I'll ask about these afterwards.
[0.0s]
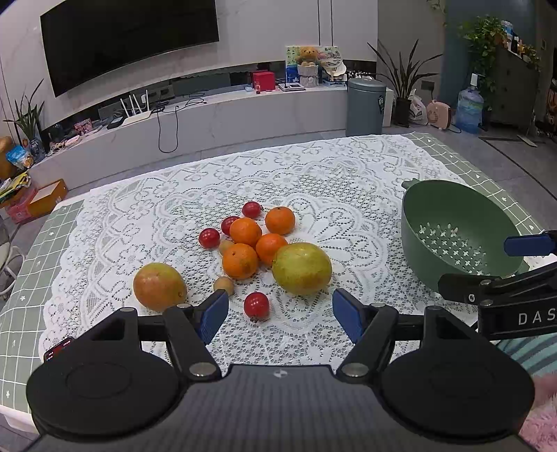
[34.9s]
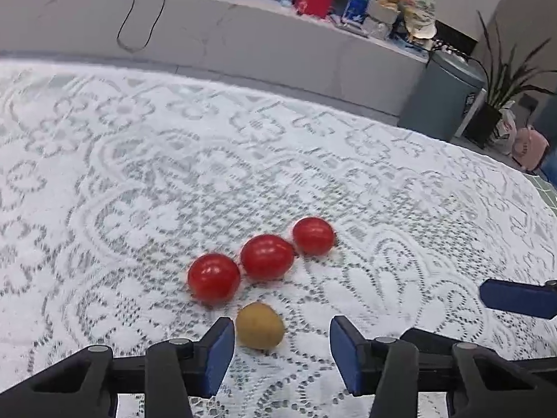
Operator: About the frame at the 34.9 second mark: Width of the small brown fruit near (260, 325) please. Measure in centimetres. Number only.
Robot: 2.9
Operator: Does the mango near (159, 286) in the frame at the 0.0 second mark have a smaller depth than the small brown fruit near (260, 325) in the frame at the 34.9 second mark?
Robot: no
